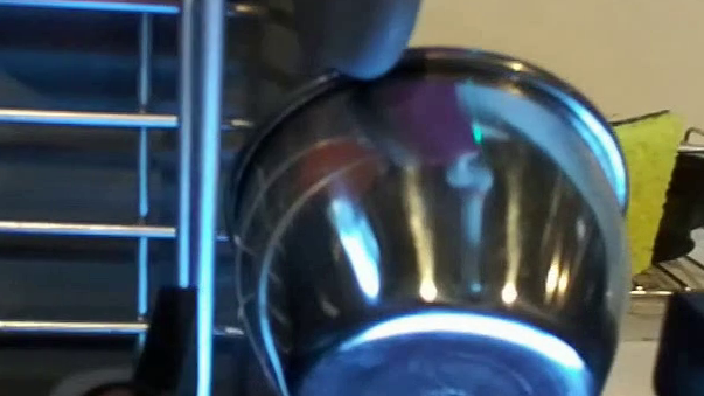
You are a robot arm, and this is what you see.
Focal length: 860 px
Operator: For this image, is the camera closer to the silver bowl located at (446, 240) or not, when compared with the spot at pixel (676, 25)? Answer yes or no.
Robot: Yes.
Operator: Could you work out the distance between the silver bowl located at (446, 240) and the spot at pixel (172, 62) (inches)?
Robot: Roughly 4.4 inches.
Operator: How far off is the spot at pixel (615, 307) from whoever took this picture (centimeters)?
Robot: Roughly 17.0 centimeters.
